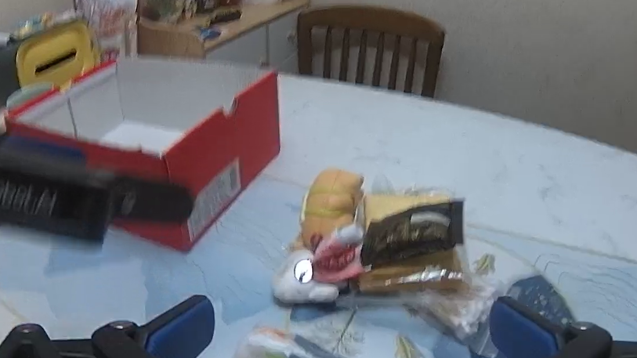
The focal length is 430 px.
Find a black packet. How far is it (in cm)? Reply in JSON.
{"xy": [423, 230], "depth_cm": 31.1}
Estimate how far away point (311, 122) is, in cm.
61.3
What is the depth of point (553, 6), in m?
1.087
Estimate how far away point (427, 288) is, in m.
0.326
